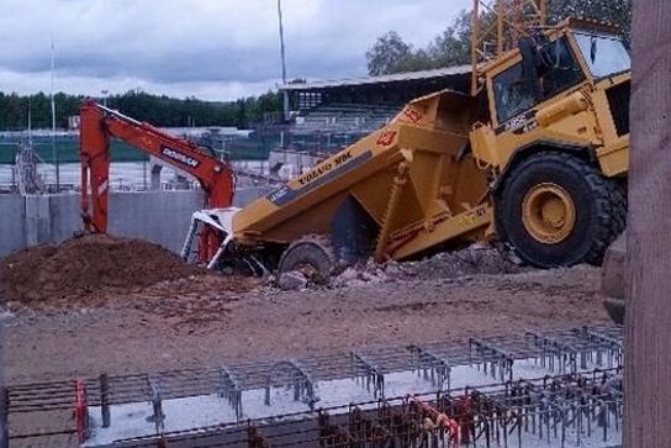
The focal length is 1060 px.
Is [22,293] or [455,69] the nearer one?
[22,293]

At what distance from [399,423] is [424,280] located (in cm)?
745

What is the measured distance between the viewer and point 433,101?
45.7 ft

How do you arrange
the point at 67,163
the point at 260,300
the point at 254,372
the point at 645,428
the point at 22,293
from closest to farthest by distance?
the point at 645,428 < the point at 254,372 < the point at 260,300 < the point at 22,293 < the point at 67,163

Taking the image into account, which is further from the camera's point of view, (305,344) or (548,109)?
(548,109)

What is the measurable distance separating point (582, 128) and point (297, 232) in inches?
176

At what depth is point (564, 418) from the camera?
5.30 m

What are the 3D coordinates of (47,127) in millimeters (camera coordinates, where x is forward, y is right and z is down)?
(46539, -12685, -4237)

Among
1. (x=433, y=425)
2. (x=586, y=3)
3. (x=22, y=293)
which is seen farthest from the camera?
(x=586, y=3)

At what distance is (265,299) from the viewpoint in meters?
11.7

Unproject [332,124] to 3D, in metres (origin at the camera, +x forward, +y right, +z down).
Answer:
(55.23, -0.16, -5.20)

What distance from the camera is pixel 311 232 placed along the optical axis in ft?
48.1

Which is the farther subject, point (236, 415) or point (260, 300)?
point (260, 300)

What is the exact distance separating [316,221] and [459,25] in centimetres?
5373

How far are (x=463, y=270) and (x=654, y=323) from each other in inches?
457

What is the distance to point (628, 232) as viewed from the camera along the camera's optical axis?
5.11 ft

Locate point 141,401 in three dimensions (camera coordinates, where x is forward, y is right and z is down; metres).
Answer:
(5.55, -1.02, 0.93)

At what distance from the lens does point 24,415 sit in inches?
261

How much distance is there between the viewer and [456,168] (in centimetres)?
1407

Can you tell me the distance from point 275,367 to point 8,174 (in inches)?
883

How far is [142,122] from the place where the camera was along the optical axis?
1839cm

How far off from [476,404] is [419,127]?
331 inches

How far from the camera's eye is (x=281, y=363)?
20.3 feet
